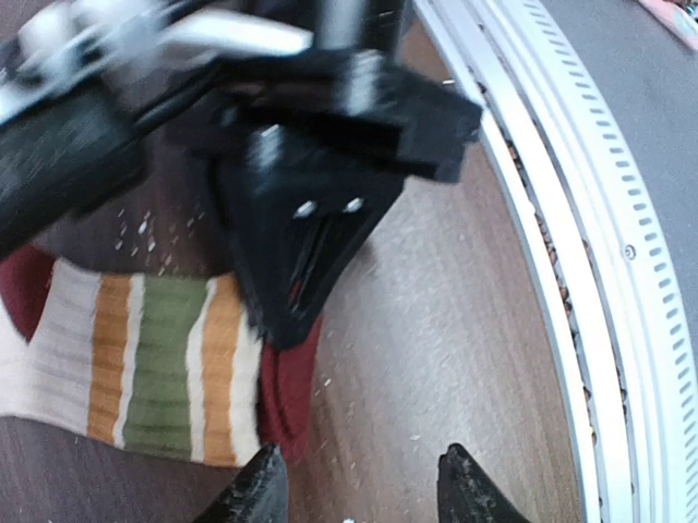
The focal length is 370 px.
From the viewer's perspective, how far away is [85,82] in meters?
0.049

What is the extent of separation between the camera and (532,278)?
0.181m

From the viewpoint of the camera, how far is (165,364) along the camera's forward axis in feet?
0.461

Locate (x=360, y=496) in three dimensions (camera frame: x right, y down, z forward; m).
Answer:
(0.001, 0.102, 0.146)

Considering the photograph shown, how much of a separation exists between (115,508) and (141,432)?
49 millimetres

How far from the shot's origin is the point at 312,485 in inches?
5.67

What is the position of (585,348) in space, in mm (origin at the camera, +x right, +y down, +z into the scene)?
(127, 42, 177)

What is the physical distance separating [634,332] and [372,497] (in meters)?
0.180

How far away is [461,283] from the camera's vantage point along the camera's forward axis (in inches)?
6.84

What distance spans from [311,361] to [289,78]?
0.114 m

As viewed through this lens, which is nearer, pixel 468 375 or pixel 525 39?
pixel 468 375

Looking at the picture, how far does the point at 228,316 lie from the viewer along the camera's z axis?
14.3cm

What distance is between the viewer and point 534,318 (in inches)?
6.93

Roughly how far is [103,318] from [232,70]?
0.423ft

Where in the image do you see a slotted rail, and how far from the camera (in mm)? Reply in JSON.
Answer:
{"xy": [566, 218], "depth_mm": 192}

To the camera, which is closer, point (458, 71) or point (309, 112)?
point (309, 112)

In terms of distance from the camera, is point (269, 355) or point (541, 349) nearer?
point (269, 355)

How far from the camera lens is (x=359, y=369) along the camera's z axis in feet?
0.520
